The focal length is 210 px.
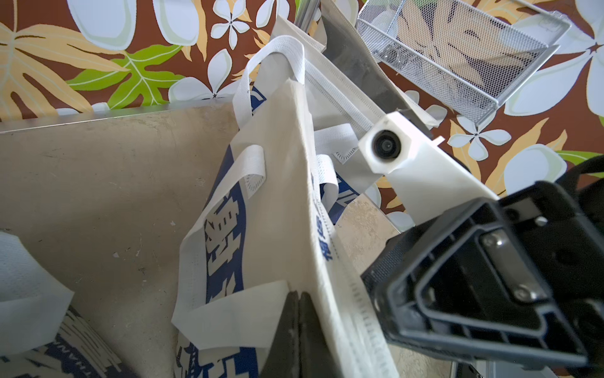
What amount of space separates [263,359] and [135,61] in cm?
48.5

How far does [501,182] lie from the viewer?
43.2 centimetres

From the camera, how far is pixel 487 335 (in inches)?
2.96

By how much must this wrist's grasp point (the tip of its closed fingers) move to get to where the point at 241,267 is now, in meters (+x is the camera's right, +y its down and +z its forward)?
(-0.042, 0.005, 0.057)

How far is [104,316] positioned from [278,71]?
322 millimetres

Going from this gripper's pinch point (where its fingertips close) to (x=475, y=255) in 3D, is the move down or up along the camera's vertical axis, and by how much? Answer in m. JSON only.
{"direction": "up", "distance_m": 0.021}

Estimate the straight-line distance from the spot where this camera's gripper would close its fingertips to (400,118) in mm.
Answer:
118

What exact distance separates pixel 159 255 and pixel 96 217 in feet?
0.311

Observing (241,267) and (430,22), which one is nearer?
(241,267)

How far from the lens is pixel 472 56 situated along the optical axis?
0.399 meters

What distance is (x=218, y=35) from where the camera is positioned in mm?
457

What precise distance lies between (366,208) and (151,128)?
19.59 inches

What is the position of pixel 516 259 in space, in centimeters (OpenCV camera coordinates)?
(9.3, 3.0, 9.0)

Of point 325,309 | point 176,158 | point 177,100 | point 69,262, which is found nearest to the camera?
point 325,309

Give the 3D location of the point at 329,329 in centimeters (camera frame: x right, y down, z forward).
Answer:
(1.0, 4.5, 7.2)

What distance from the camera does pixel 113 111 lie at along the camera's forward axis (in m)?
0.400

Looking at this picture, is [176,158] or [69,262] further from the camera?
[176,158]

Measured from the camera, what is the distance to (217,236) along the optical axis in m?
0.189

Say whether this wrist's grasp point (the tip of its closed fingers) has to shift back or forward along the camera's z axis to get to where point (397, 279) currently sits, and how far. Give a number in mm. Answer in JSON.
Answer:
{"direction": "back", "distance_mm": 21}

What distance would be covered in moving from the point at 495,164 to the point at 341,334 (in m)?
0.531

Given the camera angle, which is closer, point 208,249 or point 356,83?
point 208,249

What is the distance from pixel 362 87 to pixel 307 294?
223mm

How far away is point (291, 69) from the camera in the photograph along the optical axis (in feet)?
0.784

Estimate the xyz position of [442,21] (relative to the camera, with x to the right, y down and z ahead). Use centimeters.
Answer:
(27.6, -29.7, 40.9)

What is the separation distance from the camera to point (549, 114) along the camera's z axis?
0.360 metres

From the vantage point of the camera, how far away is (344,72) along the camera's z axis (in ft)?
0.813

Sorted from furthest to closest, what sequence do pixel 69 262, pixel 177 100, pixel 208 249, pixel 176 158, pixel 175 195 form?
pixel 177 100 > pixel 176 158 > pixel 175 195 > pixel 69 262 > pixel 208 249
